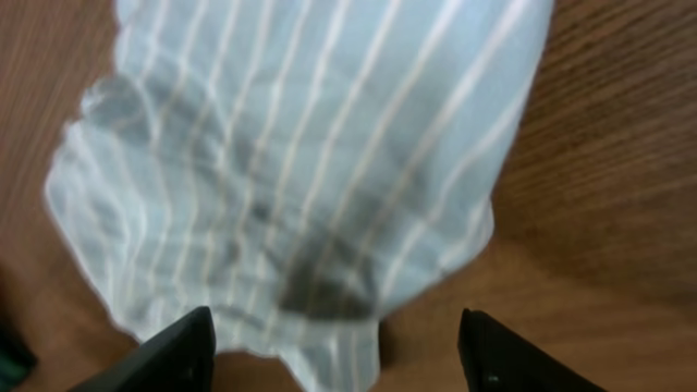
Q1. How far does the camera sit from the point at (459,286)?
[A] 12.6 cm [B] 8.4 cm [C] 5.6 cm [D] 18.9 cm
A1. A

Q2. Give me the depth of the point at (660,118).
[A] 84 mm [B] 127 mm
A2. A

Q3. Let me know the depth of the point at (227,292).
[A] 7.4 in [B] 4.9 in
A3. B

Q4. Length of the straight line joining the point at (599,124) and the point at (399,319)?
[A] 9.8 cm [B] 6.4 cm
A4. A

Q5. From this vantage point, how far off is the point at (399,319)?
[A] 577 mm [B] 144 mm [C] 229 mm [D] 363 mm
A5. B

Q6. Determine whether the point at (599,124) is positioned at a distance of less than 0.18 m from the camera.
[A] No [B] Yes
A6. B

